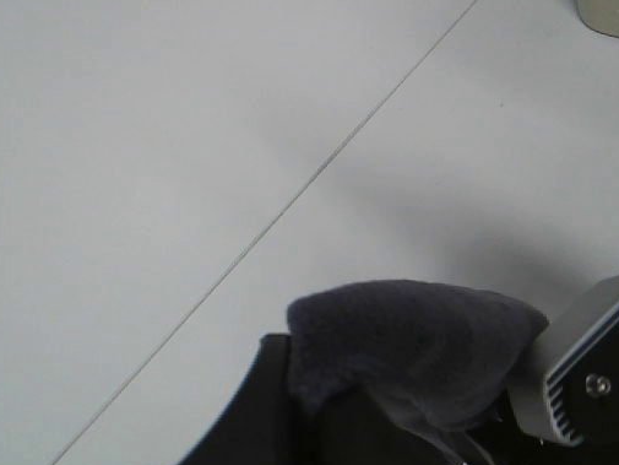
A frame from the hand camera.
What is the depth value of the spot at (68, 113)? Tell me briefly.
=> 66.0 centimeters from the camera.
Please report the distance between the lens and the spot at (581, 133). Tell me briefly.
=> Looks like 46.8 centimeters.
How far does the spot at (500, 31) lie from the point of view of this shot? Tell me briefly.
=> Roughly 52.1 centimeters.
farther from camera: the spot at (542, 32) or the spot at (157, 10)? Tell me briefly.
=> The spot at (157, 10), it's more distant.
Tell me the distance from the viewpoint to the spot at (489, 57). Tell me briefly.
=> 51.7 centimeters from the camera.
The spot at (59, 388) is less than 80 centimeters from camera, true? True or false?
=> true
